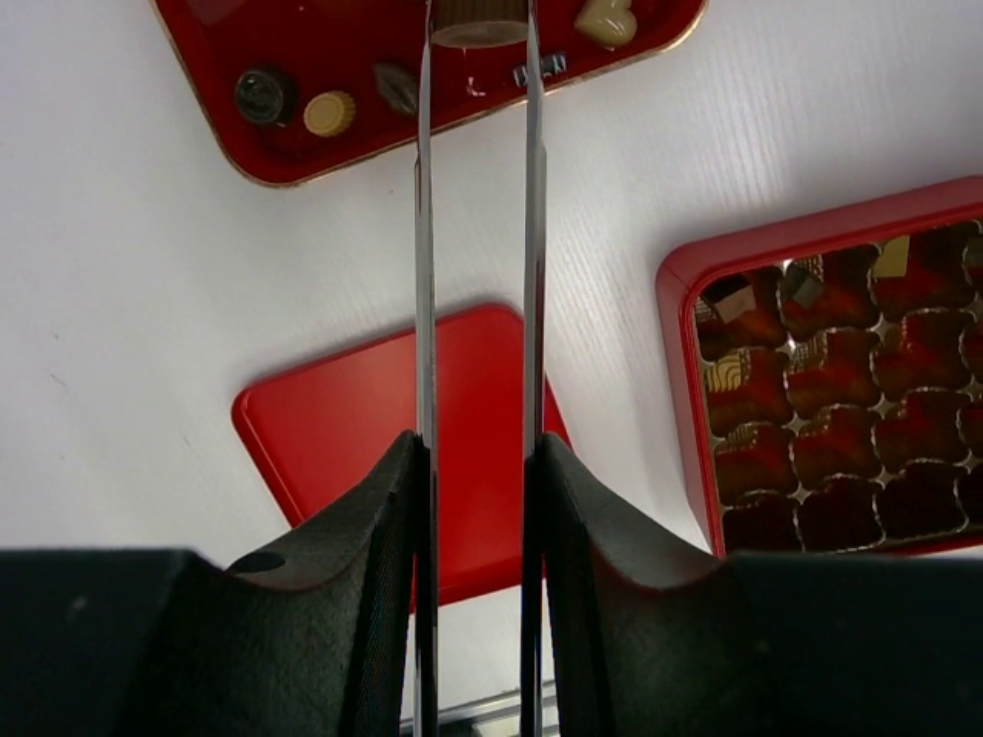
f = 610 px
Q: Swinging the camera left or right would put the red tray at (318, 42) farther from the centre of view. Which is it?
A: right
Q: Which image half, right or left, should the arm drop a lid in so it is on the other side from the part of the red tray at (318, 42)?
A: right
